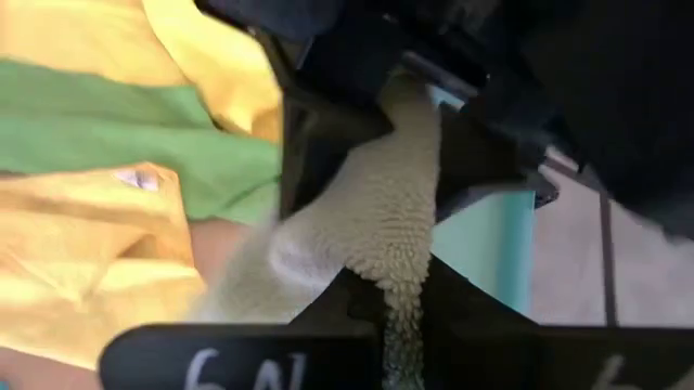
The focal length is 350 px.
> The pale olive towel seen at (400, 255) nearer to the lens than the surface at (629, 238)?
yes
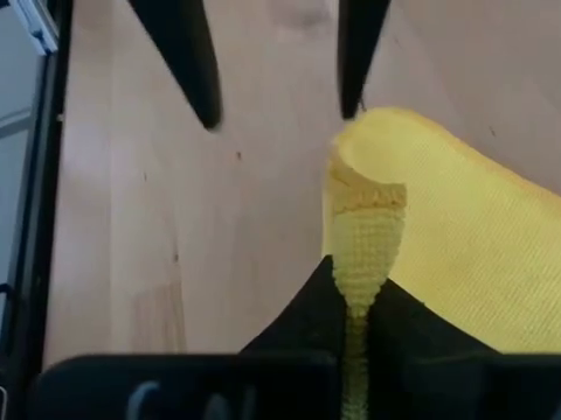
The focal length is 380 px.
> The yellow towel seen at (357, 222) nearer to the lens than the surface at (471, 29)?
yes
